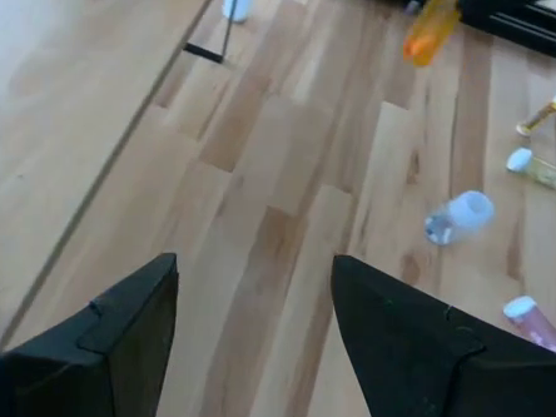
Question: Compute the distance between the fingertips and the small white-capped bottle located at 457,219. Give it in centimetres. Number only.
Answer: 33.4

